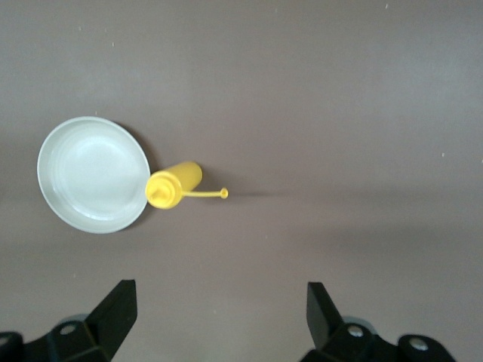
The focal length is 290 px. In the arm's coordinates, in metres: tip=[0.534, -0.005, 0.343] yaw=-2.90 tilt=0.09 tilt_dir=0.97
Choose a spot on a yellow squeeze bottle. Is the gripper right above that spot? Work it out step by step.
Yellow squeeze bottle: pixel (168, 185)
Spot straight below the gripper: (247, 182)
Error right in the picture ≈ -0.094 m
Error up in the picture ≈ 0.021 m
Picture right, in the arm's axes = (cos(yaw), sin(yaw)) = (cos(-2.90), sin(-2.90)) = (-0.971, -0.239)
Picture up, in the arm's axes = (-sin(yaw), cos(yaw)) = (0.239, -0.971)
Move = error right * picture right + error up * picture up = -0.094 * (-0.971, -0.239) + 0.021 * (0.239, -0.971) = (0.096, 0.002) m
New position = tip + move = (0.534, -0.005) + (0.096, 0.002) = (0.630, -0.003) m
Distance to move = sqrt(0.096^2 + 0.002^2) = 0.096 m
Lined up (within 0.02 m)? 0.096 >= 0.02, so no
